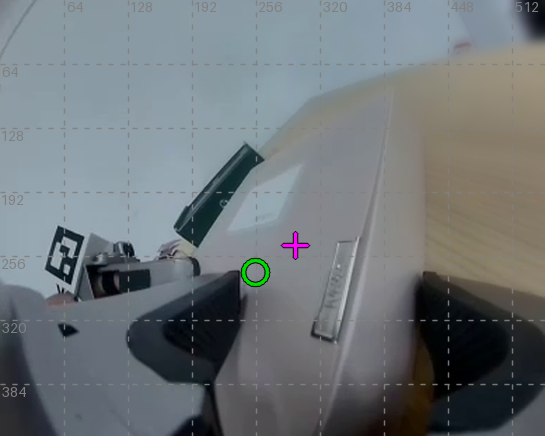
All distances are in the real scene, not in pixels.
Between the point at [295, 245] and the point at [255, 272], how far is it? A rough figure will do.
23 millimetres
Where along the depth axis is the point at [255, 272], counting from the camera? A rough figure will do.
91 millimetres
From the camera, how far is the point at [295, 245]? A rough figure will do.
80 millimetres
